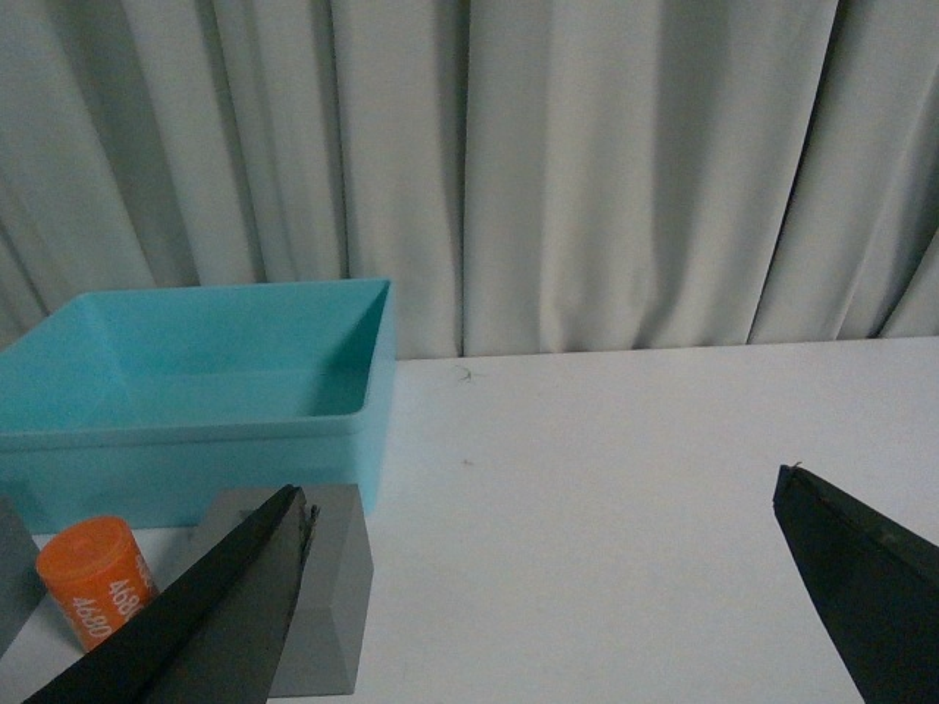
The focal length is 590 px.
**Question:** Give the lateral move that would center the gripper on the orange cylinder at (96, 578).
**Answer:** left 214 millimeters

**Question:** Based on the wrist camera, what up or down move of the end effector aligns it with the orange cylinder at (96, 578)?
**Answer:** down 194 millimeters

**Question:** From the tips of the fingers, how far forward along the approach axis is the orange cylinder at (96, 578)?
**Answer:** 138 millimeters

